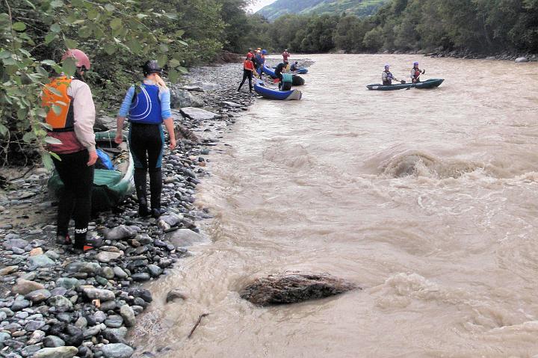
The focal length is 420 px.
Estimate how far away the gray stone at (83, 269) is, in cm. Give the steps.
Edge pixels: (65, 266), (100, 268)
Physical span: about 33.0 cm
Span in the image = sqrt((100 - 65)^2 + (268 - 266)^2) = 35 px
Depth = focal length * physical span / span in the image = 420 * 33.0 / 35 = 396.0 cm
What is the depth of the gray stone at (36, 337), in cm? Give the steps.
Edge pixels: (40, 330), (32, 344)
Physical span: about 11.9 cm
Span in the image = sqrt((40 - 32)^2 + (344 - 330)^2) = 16 px
Depth = focal length * physical span / span in the image = 420 * 11.9 / 16 = 312.4 cm
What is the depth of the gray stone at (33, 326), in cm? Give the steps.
Edge pixels: (25, 325), (44, 325)
Physical span: about 14.7 cm
Span in the image = 44 - 25 = 19 px
Depth = focal length * physical span / span in the image = 420 * 14.7 / 19 = 324.9 cm
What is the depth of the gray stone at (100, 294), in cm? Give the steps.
Edge pixels: (82, 290), (115, 298)
Physical span: about 29.7 cm
Span in the image = sqrt((115 - 82)^2 + (298 - 290)^2) = 34 px
Depth = focal length * physical span / span in the image = 420 * 29.7 / 34 = 366.9 cm
